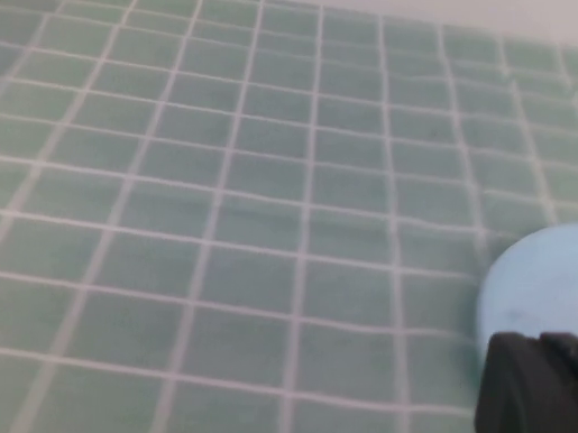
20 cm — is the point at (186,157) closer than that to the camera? no
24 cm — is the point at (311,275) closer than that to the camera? no
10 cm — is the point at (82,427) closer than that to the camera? no
